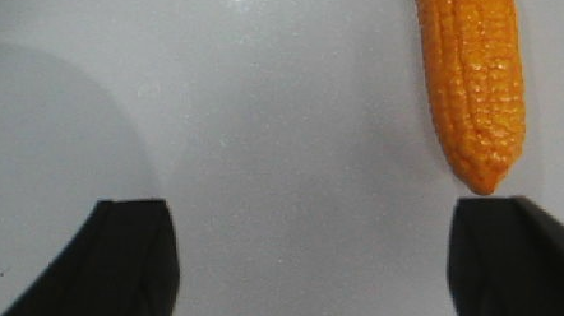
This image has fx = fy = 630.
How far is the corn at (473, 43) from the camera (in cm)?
25.6
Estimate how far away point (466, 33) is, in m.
0.262
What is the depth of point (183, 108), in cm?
31.2
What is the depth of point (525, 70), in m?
0.295
